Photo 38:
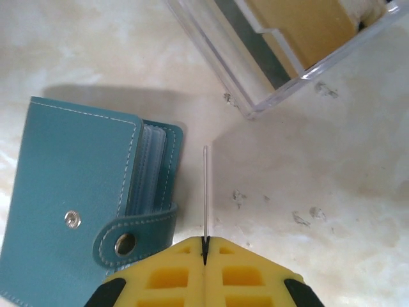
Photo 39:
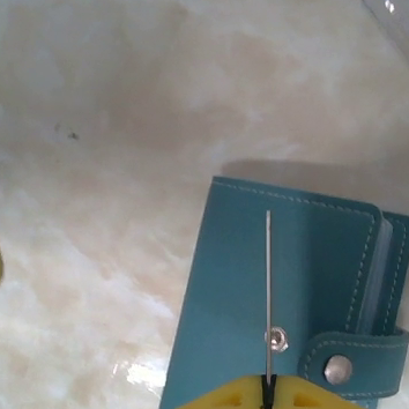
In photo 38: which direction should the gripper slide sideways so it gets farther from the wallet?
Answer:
Right
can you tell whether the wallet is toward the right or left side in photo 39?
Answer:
Right
